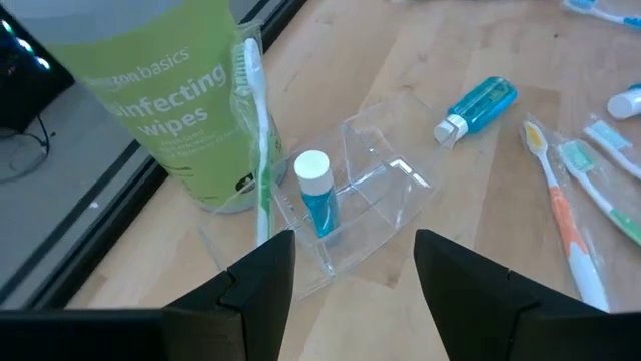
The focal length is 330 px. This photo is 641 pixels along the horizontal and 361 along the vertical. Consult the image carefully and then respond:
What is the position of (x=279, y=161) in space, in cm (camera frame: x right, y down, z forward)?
(-4.0, -2.0, 30.3)

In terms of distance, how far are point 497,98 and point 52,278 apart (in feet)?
1.404

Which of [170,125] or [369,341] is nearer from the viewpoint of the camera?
[170,125]

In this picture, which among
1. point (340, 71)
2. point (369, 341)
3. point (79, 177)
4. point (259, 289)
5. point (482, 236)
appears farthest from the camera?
point (79, 177)

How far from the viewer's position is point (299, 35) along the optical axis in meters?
0.438

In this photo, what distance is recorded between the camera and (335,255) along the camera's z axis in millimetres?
267

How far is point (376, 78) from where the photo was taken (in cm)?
37.3

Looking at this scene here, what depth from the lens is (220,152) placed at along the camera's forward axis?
237mm

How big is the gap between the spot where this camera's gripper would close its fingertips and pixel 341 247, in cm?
16.4

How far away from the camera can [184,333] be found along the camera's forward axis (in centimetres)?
4.1

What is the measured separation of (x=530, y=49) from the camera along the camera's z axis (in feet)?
1.188

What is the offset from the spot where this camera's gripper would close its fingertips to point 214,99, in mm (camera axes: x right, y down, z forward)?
(-79, -72, 95)

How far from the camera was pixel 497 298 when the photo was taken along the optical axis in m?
0.063

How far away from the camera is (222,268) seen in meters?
0.277

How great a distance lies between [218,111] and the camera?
213mm

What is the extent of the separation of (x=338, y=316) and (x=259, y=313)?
0.187 m

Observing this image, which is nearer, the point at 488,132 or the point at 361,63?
the point at 488,132

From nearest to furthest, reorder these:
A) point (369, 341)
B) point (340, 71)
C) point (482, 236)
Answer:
point (369, 341) < point (482, 236) < point (340, 71)

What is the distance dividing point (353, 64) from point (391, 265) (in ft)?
0.818

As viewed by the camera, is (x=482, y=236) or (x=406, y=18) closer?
(x=482, y=236)

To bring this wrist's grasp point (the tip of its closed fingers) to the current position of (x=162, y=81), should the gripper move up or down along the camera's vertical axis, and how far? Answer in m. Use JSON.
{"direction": "up", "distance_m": 0.075}

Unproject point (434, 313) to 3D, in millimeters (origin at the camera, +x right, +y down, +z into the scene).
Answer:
(32, 37, 92)

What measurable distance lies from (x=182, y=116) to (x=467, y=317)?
18.9 centimetres

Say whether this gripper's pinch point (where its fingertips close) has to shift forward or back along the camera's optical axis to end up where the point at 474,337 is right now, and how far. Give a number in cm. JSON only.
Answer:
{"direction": "back", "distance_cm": 3.7}

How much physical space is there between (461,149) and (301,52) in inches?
9.36

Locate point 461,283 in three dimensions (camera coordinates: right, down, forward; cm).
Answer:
(3.3, 2.4, 7.6)

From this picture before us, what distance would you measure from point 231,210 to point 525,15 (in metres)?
0.415
